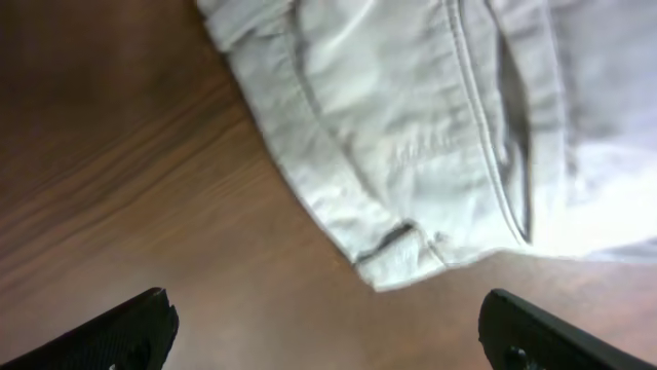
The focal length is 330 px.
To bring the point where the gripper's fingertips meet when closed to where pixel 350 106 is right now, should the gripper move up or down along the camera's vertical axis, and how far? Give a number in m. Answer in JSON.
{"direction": "up", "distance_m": 0.064}

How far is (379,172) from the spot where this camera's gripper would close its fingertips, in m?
0.062

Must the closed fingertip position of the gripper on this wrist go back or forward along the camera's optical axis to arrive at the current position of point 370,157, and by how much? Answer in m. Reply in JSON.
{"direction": "forward", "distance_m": 0.039}

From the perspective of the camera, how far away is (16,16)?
5.91 inches

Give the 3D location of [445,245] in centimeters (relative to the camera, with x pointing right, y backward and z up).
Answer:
(6.3, -17.7, -3.2)

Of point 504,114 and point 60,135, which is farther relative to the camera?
point 60,135

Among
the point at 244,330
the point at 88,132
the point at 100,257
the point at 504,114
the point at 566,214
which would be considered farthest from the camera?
the point at 244,330

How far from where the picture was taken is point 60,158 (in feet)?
0.574

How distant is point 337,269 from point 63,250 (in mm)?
164

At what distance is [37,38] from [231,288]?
161 mm

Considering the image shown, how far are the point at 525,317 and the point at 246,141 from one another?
13.9 centimetres

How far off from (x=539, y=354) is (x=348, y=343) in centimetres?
17.1

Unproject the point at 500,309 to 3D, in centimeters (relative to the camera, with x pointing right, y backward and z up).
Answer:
(4.5, -8.5, -3.2)

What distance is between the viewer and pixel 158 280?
204mm

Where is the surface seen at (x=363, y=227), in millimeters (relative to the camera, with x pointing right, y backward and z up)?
(20, -173, -23)

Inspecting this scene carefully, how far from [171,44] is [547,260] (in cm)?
23.6

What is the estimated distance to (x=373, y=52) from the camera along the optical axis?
116 millimetres

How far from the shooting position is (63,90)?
0.162 m

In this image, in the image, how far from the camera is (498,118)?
0.393 ft

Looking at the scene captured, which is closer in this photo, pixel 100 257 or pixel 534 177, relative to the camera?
pixel 534 177

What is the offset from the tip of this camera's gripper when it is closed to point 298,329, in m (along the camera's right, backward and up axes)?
(-0.018, -0.124, -0.061)

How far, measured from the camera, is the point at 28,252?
19.7 cm

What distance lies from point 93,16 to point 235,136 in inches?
3.19

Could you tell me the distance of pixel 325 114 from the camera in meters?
0.128

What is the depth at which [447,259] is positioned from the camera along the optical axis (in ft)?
0.596

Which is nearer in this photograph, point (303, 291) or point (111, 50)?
point (111, 50)

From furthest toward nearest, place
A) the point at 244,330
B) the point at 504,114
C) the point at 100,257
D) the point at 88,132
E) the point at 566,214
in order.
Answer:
the point at 244,330, the point at 100,257, the point at 88,132, the point at 566,214, the point at 504,114
